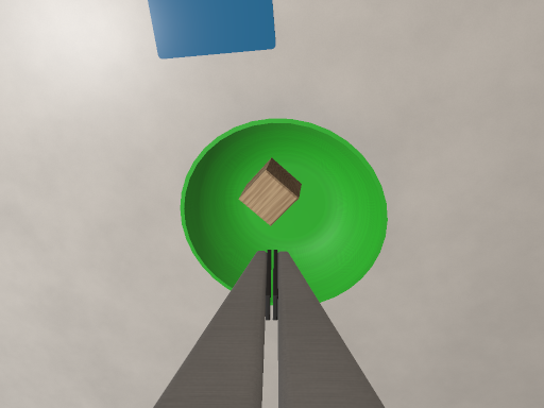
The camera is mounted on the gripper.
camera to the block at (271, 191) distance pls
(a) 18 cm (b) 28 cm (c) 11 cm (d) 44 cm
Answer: b
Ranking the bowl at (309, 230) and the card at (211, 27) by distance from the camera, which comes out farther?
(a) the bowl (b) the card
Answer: a
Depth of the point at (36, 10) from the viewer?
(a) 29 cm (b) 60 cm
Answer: a
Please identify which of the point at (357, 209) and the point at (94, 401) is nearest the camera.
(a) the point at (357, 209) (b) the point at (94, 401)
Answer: a
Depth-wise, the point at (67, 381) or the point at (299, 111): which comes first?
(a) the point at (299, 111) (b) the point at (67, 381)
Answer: a
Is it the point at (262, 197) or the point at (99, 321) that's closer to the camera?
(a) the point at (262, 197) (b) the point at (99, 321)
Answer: a
